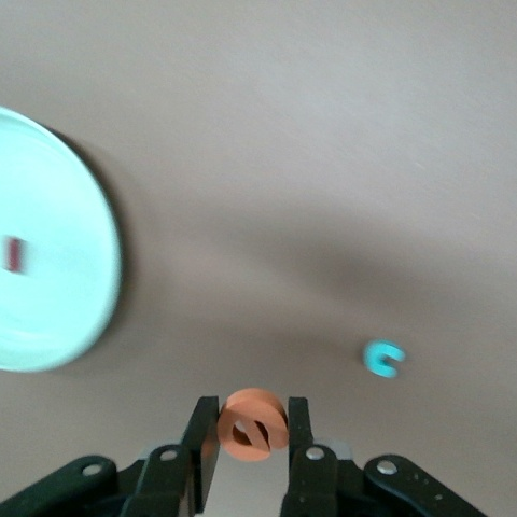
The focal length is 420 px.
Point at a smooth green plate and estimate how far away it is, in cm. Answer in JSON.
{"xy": [8, 180], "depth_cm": 31.4}
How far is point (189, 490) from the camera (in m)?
0.113
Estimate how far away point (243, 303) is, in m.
0.309
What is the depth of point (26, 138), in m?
0.300
